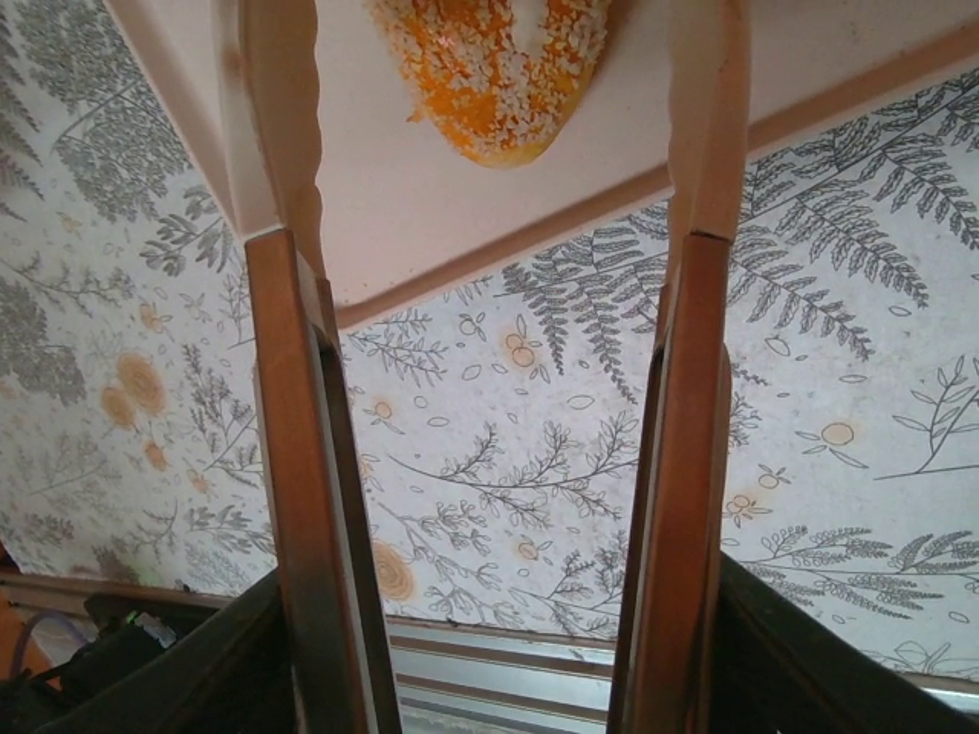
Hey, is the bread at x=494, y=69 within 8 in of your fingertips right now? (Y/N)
Y
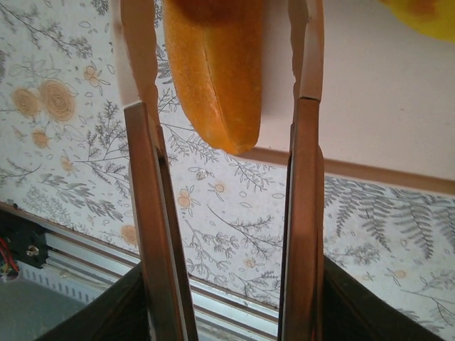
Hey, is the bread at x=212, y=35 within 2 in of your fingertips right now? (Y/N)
N
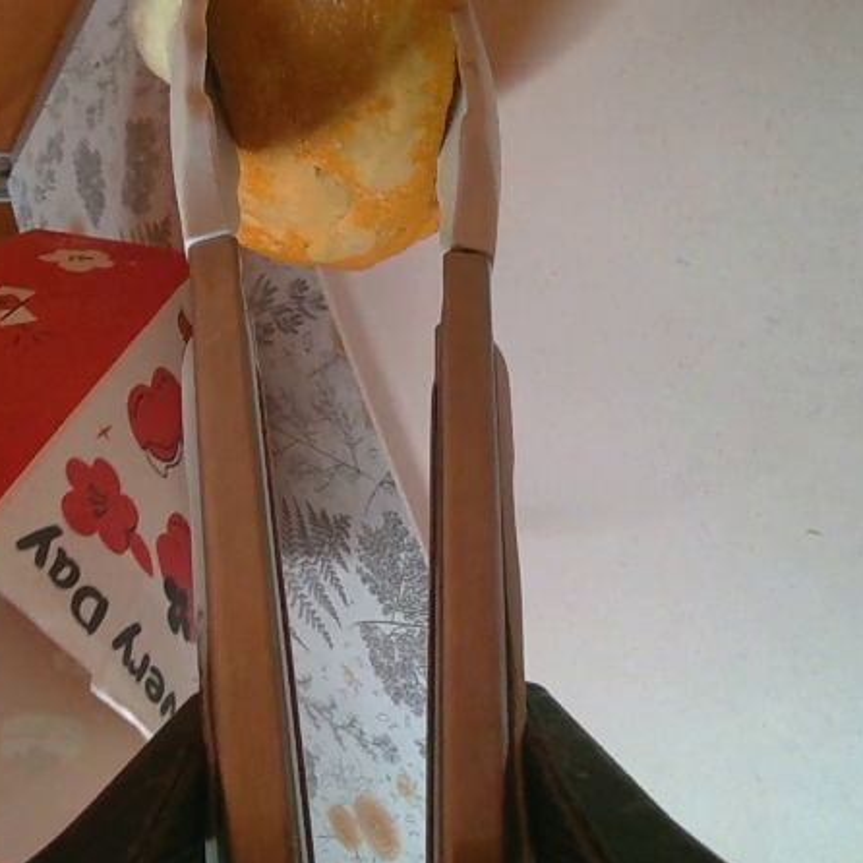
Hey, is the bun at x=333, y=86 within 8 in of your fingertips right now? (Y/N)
Y
